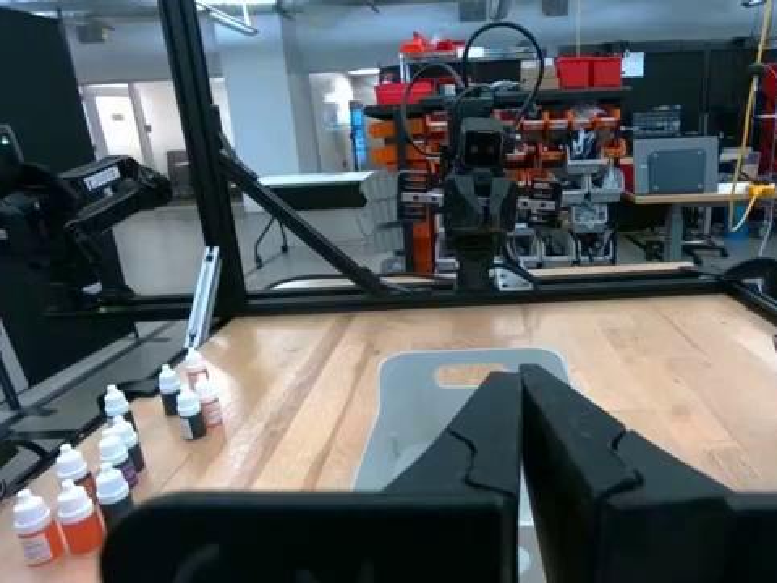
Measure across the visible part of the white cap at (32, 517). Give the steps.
Physical span ≈ 2.4 cm
Edge pixels: (32, 493), (32, 533)
Apparent span = 533 − 493 = 40 px
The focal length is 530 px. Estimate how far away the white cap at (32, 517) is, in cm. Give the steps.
Depth = focal length × physical span ÷ apparent span = 530 × 2.4 ÷ 40 = 31.8 cm
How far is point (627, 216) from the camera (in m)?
2.500
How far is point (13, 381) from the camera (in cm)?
221.3
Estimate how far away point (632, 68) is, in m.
3.894
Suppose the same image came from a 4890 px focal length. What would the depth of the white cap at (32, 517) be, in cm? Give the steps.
Depth = focal length × physical span ÷ apparent span = 4890 × 2.4 ÷ 40 = 293.4 cm
